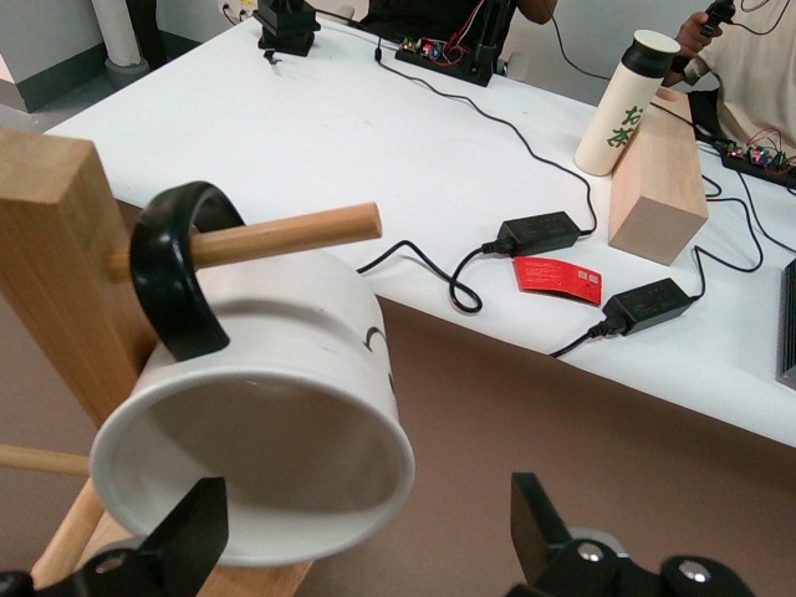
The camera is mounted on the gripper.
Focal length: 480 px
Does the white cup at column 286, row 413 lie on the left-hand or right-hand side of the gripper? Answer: Left.
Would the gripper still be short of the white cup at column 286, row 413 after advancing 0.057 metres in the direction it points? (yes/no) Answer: No.
